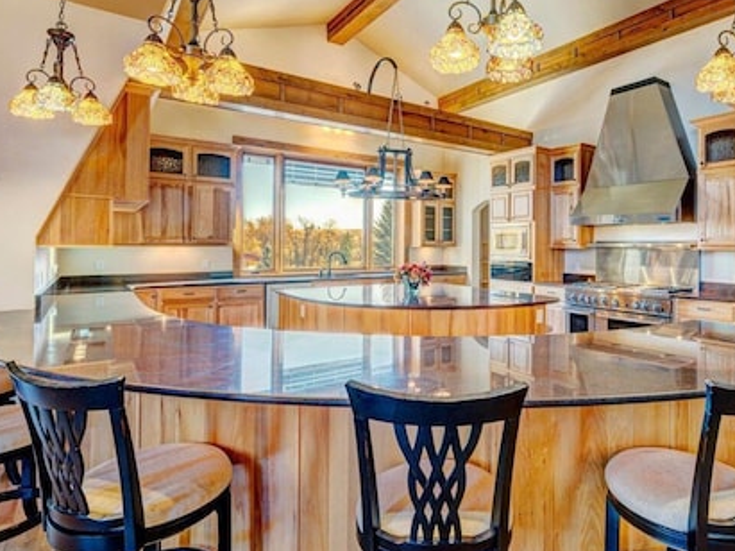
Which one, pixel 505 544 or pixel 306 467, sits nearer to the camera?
pixel 505 544

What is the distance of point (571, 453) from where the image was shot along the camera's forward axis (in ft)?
6.13

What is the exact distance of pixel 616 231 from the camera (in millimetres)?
5741

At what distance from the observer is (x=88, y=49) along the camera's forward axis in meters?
3.00

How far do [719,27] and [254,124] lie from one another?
5424mm

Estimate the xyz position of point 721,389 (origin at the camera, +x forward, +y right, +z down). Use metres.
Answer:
(1.26, 0.94, 0.30)

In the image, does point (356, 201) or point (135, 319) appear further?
point (356, 201)

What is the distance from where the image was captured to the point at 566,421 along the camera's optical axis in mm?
1850

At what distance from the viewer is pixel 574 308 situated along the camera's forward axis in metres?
5.46

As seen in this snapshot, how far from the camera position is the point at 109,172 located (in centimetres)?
436

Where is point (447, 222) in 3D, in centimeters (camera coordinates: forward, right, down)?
(841, 139, -90)

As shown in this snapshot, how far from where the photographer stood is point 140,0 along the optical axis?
2.82 metres

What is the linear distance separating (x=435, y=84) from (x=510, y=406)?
6.58m

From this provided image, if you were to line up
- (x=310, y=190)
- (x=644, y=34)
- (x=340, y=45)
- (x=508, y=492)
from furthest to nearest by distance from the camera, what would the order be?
(x=310, y=190), (x=340, y=45), (x=644, y=34), (x=508, y=492)

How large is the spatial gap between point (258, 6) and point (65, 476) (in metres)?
4.70

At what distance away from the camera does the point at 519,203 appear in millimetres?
6380

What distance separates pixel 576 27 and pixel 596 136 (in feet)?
4.90

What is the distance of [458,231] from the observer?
8.40 meters

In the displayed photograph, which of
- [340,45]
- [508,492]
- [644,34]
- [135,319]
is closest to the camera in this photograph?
[508,492]

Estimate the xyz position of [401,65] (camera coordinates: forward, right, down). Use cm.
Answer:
(692, 50, -295)

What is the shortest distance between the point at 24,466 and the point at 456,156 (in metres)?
7.16

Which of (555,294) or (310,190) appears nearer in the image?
(555,294)

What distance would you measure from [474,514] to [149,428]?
140 centimetres
